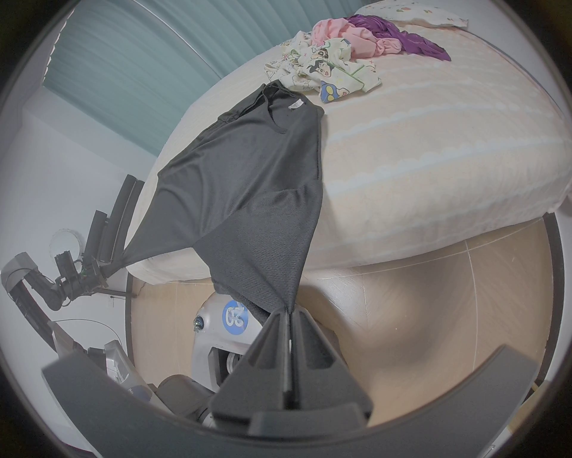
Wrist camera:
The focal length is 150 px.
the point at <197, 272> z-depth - 37 centimetres.
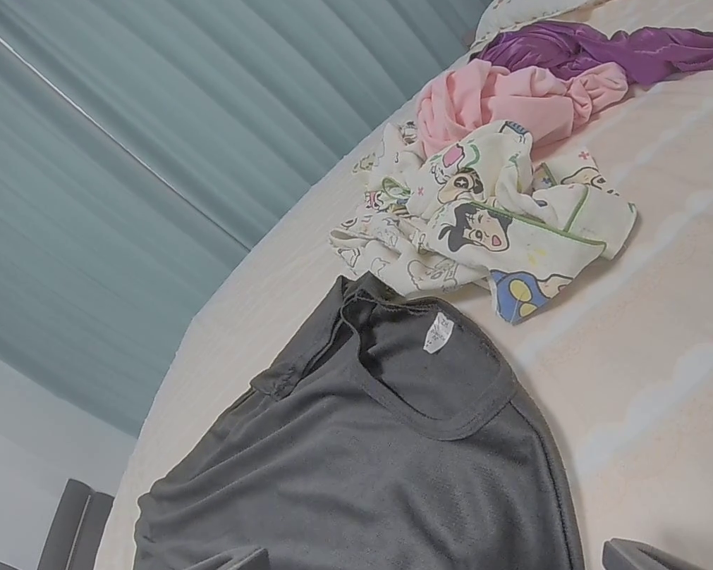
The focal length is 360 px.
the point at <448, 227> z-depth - 24 centimetres.
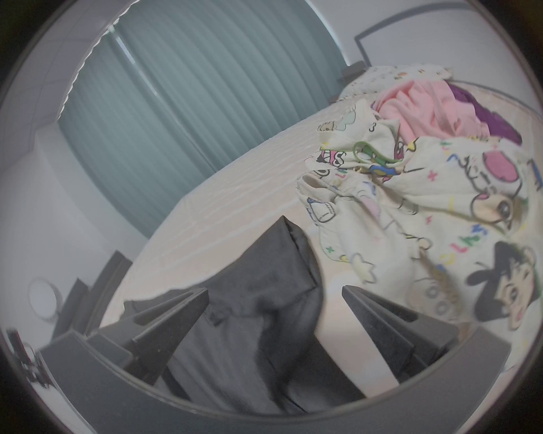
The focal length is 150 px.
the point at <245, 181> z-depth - 46 centimetres.
